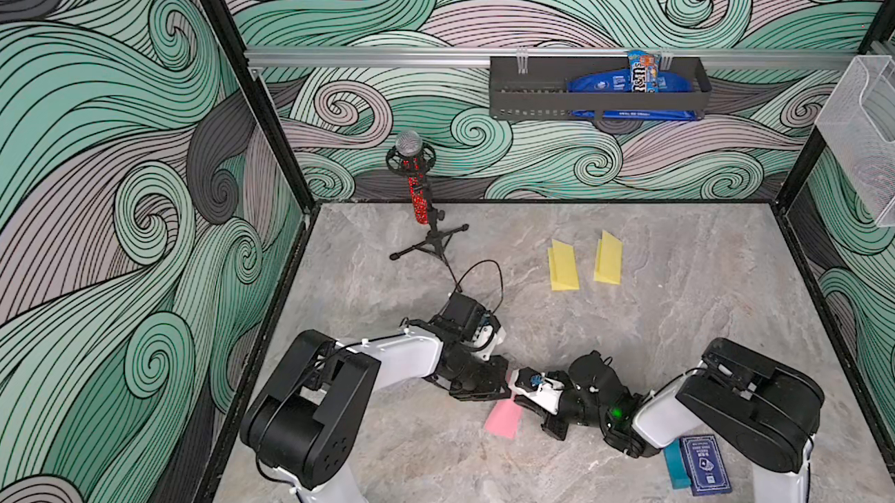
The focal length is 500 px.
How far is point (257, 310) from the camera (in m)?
1.059
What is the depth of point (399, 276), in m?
1.097
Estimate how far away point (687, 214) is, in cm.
121.4
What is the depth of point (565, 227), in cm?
119.3
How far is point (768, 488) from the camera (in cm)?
57.5
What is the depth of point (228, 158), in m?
0.962
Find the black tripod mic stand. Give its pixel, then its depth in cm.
(417, 158), 97.9 cm
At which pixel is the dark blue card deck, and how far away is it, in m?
(703, 459), 0.823 m
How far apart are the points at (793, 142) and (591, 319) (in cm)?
62.9
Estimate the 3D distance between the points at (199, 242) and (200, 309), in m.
0.117
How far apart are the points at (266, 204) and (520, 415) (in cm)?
71.4
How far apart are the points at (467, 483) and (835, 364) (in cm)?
72.0
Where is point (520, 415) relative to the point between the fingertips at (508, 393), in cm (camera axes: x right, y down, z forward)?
2.2, 3.1, -2.8
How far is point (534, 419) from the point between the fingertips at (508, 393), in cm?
6.6
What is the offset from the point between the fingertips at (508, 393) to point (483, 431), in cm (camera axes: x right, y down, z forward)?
-4.3, 5.4, -4.1
